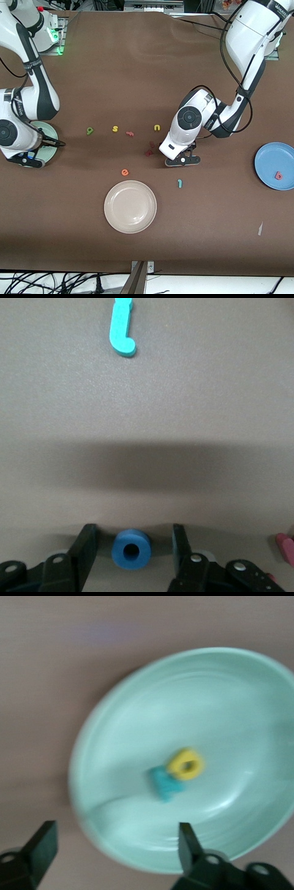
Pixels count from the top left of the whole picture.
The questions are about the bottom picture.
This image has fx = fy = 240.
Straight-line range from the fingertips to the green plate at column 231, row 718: 12.7 centimeters.
